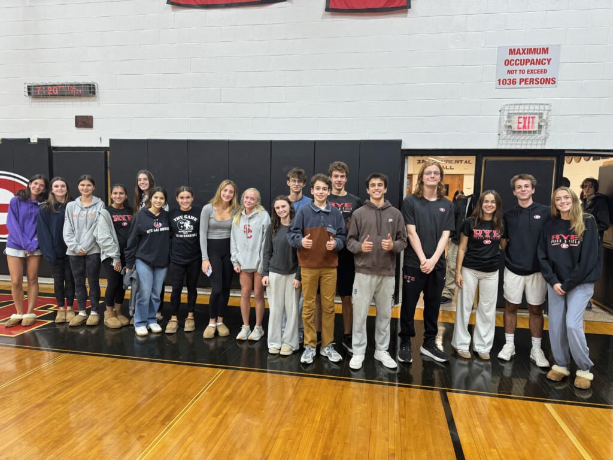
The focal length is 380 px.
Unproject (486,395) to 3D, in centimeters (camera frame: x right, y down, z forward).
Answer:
(138, 126, 295)

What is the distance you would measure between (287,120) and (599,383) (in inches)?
172

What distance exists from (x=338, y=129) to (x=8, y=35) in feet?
16.8

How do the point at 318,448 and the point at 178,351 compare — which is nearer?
the point at 318,448

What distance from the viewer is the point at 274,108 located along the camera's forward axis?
17.2ft

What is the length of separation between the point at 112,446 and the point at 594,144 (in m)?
5.71

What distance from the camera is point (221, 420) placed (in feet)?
8.42

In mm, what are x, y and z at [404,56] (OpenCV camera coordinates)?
(1258, -2214, 4914)

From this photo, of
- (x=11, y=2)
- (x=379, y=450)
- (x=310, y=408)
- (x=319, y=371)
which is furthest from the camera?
(x=11, y=2)

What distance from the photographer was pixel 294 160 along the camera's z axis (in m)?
5.16

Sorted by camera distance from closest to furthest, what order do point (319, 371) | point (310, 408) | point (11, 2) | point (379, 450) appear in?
point (379, 450), point (310, 408), point (319, 371), point (11, 2)

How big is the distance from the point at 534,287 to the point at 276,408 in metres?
2.43

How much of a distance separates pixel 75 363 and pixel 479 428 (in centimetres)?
327

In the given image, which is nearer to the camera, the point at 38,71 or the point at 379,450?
the point at 379,450

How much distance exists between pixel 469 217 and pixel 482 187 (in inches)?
65.4

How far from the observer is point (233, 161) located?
5.32m

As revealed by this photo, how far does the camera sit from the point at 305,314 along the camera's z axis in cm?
341

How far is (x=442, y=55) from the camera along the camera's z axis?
15.9 feet

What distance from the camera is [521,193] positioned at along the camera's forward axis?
3367 millimetres

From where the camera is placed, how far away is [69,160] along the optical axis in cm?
571

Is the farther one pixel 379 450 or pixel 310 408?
pixel 310 408

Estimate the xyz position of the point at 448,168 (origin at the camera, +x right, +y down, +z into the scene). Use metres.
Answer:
(2.90, -1.26, 7.85)

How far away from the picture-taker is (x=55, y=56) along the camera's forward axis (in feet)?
18.6
